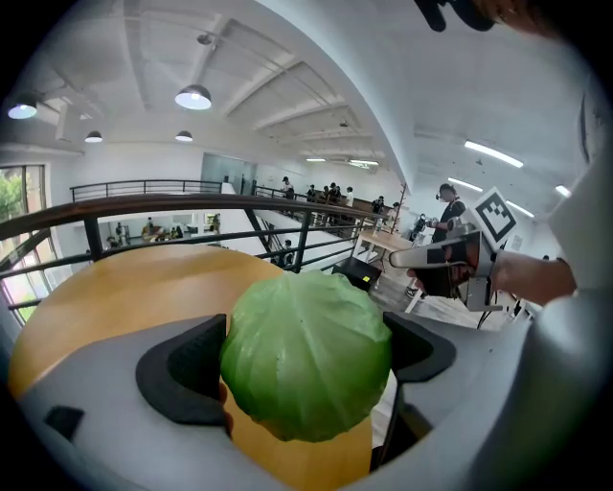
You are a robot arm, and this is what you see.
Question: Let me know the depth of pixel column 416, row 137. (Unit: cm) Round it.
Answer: 281 cm

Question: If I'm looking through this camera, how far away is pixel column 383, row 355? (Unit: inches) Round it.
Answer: 3 in

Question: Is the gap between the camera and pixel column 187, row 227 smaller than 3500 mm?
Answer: no

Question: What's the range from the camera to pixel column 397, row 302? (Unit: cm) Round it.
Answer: 175 cm

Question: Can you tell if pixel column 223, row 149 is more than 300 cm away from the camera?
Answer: yes

